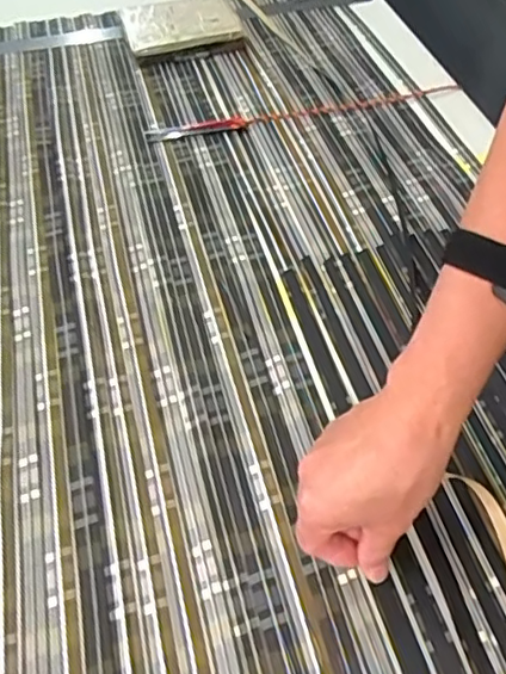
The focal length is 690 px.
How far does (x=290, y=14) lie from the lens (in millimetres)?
919

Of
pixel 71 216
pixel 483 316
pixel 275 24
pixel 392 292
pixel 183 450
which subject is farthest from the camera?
pixel 275 24

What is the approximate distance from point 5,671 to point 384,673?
0.707 feet

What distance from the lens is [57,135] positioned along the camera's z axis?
75.0 cm

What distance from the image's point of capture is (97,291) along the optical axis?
61.5 centimetres

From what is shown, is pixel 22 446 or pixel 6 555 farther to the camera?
pixel 22 446

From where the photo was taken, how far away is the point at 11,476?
50.9 cm

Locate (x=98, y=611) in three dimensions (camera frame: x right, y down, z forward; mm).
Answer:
(-90, 162, 454)

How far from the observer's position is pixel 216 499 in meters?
0.49

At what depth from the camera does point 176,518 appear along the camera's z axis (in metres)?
0.48

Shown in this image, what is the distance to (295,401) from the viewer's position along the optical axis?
53.3 centimetres

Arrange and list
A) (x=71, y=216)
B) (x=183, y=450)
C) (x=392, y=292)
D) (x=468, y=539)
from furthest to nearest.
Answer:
(x=71, y=216) → (x=392, y=292) → (x=183, y=450) → (x=468, y=539)

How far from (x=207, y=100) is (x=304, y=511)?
0.55 m

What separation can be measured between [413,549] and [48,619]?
0.22 metres

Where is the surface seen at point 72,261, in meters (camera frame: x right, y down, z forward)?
(-0.159, -0.070, 0.636)

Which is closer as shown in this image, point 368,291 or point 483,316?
point 483,316

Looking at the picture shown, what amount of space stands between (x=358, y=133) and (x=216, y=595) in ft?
1.63

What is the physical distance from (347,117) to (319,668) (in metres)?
0.55

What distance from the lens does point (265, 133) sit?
29.32 inches

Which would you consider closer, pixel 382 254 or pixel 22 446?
pixel 22 446

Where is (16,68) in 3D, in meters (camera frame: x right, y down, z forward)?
(-0.282, -0.324, 0.833)

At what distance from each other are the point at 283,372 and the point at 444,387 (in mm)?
196

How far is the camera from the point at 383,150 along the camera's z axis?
71.4 cm
